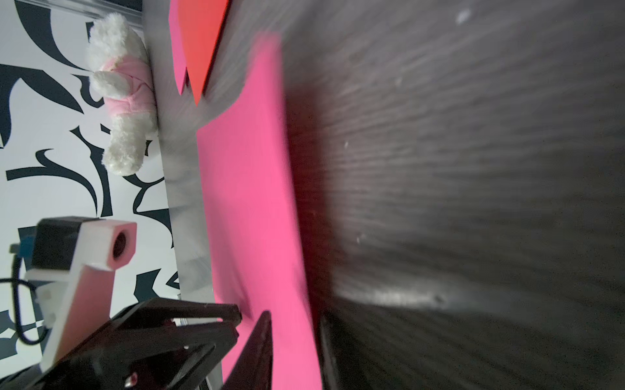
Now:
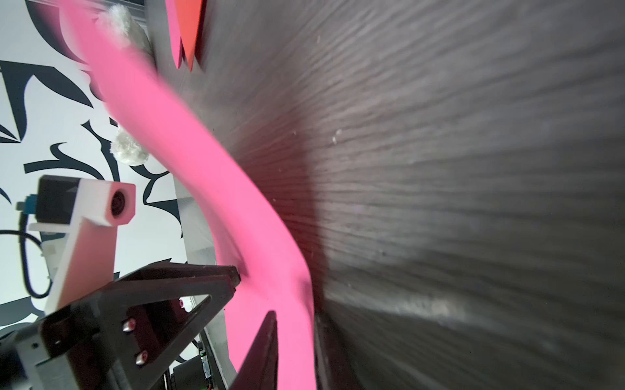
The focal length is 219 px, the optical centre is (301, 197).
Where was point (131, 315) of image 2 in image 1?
[133, 368]
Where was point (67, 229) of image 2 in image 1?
[66, 278]
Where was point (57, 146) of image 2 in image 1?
[43, 153]
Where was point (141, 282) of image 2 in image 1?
[143, 333]
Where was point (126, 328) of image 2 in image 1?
[128, 383]
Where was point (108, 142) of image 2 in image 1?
[99, 151]
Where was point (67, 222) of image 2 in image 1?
[67, 269]
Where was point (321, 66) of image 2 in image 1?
[351, 173]
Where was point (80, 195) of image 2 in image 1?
[81, 241]
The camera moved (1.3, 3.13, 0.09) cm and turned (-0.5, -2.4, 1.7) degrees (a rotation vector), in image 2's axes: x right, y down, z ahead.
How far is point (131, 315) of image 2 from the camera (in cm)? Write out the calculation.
In image 1: (133, 368)
Lens distortion: small, but non-square pixels can throw off triangulation
Depth by eye ≈ 13.7 cm
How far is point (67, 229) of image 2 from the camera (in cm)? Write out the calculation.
In image 1: (66, 278)
Lens distortion: small
Corrected for the turn = (66, 278) rotated by (0.5, 2.4, -1.7) degrees = (88, 279)
Parallax in y = 279 - 229 = 50 px
Pixels from centre = 279 - 197 = 82 px
Depth = (focal length · move down - pixels from centre · move ahead) / parallax = (219 · 3.13 - 82 · 0.09) / 50 = (685.47 - 7.38) / 50 = 678.09 / 50 = 13.6 cm
